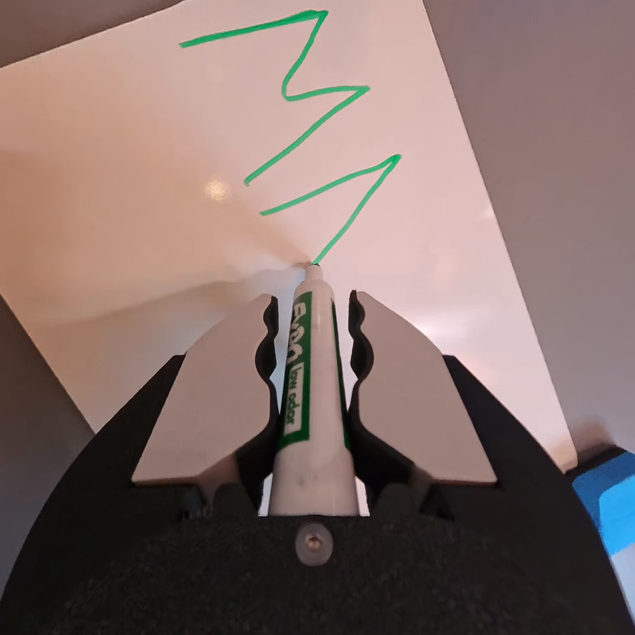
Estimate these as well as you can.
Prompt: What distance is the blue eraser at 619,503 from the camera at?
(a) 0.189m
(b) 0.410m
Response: (a)

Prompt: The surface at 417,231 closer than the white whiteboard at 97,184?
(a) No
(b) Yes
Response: (a)

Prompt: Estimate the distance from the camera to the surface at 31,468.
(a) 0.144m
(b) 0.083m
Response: (a)

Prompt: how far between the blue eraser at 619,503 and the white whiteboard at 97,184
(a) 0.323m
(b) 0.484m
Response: (a)

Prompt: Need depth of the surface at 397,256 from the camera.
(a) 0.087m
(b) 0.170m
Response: (b)

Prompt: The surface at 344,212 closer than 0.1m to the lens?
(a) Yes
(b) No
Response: (b)

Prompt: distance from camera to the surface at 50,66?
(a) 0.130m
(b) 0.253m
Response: (a)

